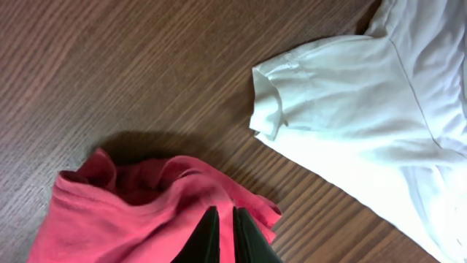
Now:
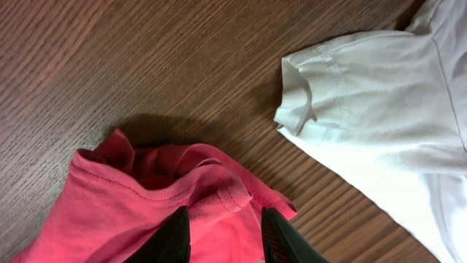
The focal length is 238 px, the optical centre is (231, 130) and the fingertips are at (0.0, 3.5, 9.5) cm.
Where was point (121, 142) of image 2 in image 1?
[103, 161]
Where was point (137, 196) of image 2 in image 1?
[121, 212]
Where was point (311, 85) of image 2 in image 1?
[280, 92]
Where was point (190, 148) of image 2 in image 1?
[171, 161]
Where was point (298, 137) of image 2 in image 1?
[274, 142]
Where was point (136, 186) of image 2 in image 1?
[119, 203]
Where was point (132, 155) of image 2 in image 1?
[114, 173]
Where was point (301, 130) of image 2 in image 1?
[276, 135]
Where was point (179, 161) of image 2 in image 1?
[161, 174]
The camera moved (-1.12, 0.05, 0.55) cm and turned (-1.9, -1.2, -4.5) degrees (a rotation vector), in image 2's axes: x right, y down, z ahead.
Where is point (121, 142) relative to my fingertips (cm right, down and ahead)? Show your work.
In image 1: (103, 161)
Lens distortion: small
Corrected for the turn = (103, 161) rotated by (1.9, 1.2, 4.5) degrees = (108, 143)
Disparity in x = 108 − 121 = -13 px
Pixels from centre = 108 − 231 = -123 px
Depth = (focal length × move right − pixels from centre × move ahead) / disparity = (238 × (-1.12) − (-123) × 0.55) / (-13) = (-266.56 − (-67.65)) / (-13) = -198.91 / (-13) = 15.3 cm
Right of the camera = (x − centre x) × depth / focal length = (121 − 231) × 15.3 / 238 = -7.1 cm
Down from the camera = (y − centre y) × depth / focal length = (142 − 130) × 15.3 / 238 = 0.8 cm
Offset = (right, down, depth) − fingertips = (-7.1, 0.8, 15.3) − (0.0, 3.5, 9.5) = (-7.1, -2.7, 5.8) cm
If I closed now, would that point be between the fingertips? no
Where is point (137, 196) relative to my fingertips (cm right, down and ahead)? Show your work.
In image 1: (121, 212)
Lens distortion: small
Corrected for the turn = (121, 212) rotated by (1.9, 1.2, 4.5) degrees = (122, 194)
Disparity in x = 122 − 137 = -15 px
Pixels from centre = 122 − 231 = -109 px
Depth = (focal length × move right − pixels from centre × move ahead) / disparity = (238 × (-1.12) − (-109) × 0.55) / (-15) = (-266.56 − (-59.95)) / (-15) = -206.61 / (-15) = 13.8 cm
Right of the camera = (x − centre x) × depth / focal length = (137 − 231) × 13.8 / 238 = -5.5 cm
Down from the camera = (y − centre y) × depth / focal length = (196 − 130) × 13.8 / 238 = 3.8 cm
Offset = (right, down, depth) − fingertips = (-5.5, 3.8, 13.8) − (0.0, 3.5, 9.5) = (-5.5, 0.3, 4.3) cm
If I closed now, would that point be between the fingertips? no
